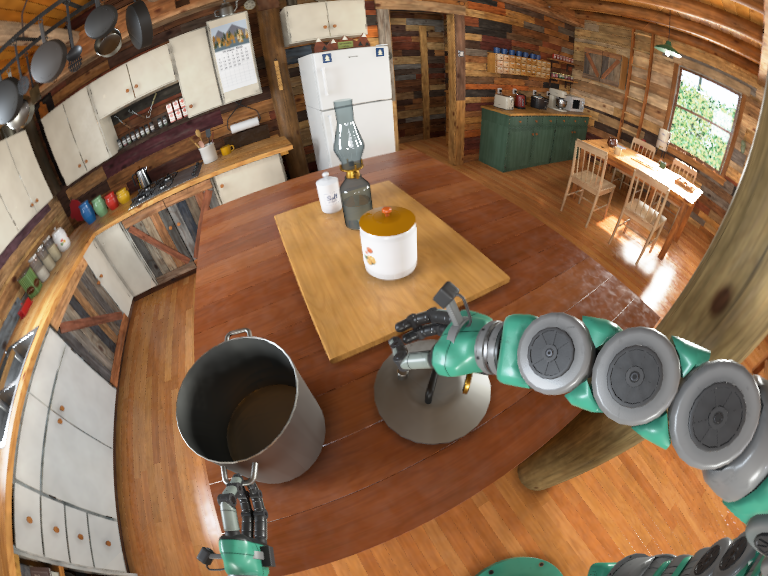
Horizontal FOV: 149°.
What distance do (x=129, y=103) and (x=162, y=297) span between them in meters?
1.888

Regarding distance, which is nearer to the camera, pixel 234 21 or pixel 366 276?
pixel 366 276

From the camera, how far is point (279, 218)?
121.5cm

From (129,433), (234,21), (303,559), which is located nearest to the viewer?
(303,559)

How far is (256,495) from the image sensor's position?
1.142 feet

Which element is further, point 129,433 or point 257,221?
point 129,433

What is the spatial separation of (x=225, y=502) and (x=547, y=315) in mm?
436

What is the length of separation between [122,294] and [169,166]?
52.80 inches

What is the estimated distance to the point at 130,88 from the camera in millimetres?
1399

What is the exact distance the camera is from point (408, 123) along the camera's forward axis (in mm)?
4532

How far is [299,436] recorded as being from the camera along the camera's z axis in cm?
44.7

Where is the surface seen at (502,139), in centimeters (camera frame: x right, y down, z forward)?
(156.8, -196.5, 336.8)

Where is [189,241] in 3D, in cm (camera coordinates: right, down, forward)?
(-178.5, -42.7, 229.2)

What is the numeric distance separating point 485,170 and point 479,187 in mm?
2793

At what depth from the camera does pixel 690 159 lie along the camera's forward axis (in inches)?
91.42

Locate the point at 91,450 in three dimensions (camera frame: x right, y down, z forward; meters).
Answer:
(-1.786, 0.992, 0.965)

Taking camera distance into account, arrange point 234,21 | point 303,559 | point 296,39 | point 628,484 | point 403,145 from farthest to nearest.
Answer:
point 403,145 → point 296,39 → point 234,21 → point 628,484 → point 303,559

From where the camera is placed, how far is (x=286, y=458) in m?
0.432

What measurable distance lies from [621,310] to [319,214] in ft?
3.916

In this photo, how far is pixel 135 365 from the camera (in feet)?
5.874

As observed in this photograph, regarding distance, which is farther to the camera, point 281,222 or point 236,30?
point 236,30

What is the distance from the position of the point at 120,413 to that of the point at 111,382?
0.248 meters

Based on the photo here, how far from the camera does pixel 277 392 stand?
0.656m
